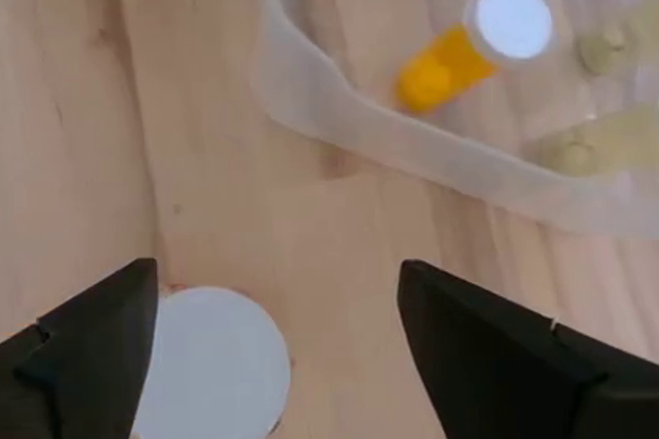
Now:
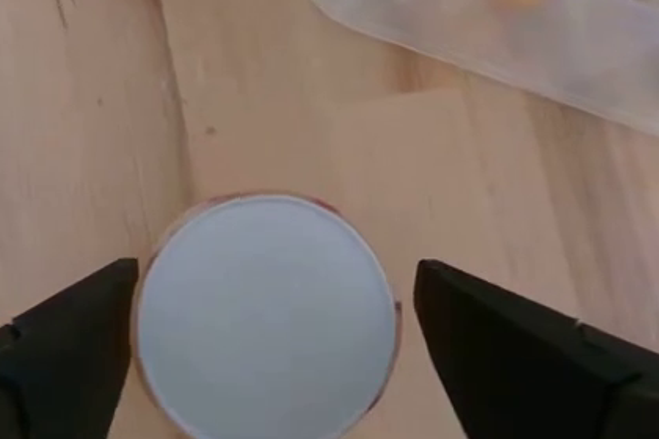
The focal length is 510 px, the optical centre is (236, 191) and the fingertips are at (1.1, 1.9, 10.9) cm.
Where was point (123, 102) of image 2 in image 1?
[108, 185]
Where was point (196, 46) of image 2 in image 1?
[168, 140]
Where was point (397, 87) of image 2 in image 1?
[326, 173]
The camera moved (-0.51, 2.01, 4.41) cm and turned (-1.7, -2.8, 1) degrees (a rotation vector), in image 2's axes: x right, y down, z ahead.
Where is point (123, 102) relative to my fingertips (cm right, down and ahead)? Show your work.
In image 1: (108, 185)
Lens distortion: small
With the camera's turn undone = (108, 185) rotated by (1.7, 2.8, -1) degrees = (134, 172)
Shift in y = 172 − 102 = 70 px
Pixels from centre = 172 − 191 = -19 px
Depth = (focal length × move down − pixels from centre × move ahead) / shift = (510 × 2.01 − (-19) × 4.41) / 70 = (1025.1 − (-83.79)) / 70 = 1108.89 / 70 = 15.8 cm
Right of the camera = (x − centre x) × depth / focal length = (123 − 236) × 15.8 / 510 = -3.5 cm
Down from the camera = (y − centre y) × depth / focal length = (102 − 191) × 15.8 / 510 = -2.8 cm
Offset = (right, down, depth) − fingertips = (-3.5, -2.8, 15.8) − (1.1, 1.9, 10.9) = (-4.6, -4.7, 4.9) cm
Between the fingers? no
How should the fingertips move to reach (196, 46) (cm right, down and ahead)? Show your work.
In image 1: (168, 140)
Lens distortion: small
With the camera's turn undone = (168, 140) rotated by (1.7, 2.8, -1) degrees = (192, 126)
Shift in y = 126 − 46 = 80 px
Pixels from centre = 126 − 191 = -65 px
Depth = (focal length × move down − pixels from centre × move ahead) / shift = (510 × 2.01 − (-65) × 4.41) / 80 = (1025.1 − (-286.65)) / 80 = 1311.75 / 80 = 16.4 cm
Right of the camera = (x − centre x) × depth / focal length = (196 − 236) × 16.4 / 510 = -1.3 cm
Down from the camera = (y − centre y) × depth / focal length = (46 − 191) × 16.4 / 510 = -4.7 cm
Offset = (right, down, depth) − fingertips = (-1.3, -4.7, 16.4) − (1.1, 1.9, 10.9) = (-2.4, -6.6, 5.5) cm
Between the fingers? no
